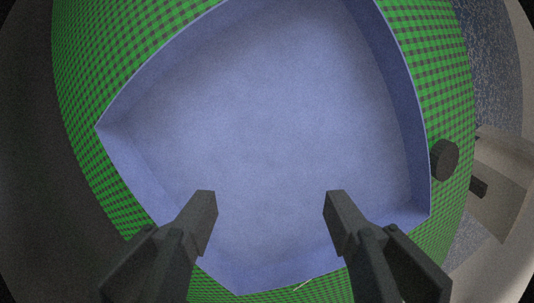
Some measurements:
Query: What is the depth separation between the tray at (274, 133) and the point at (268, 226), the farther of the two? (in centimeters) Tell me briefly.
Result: The point at (268, 226) sits 3.6 cm further back.
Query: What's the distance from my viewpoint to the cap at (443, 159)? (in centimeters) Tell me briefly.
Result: Close to 15.1 cm.
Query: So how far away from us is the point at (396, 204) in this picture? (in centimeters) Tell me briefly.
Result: It's 19.1 cm away.
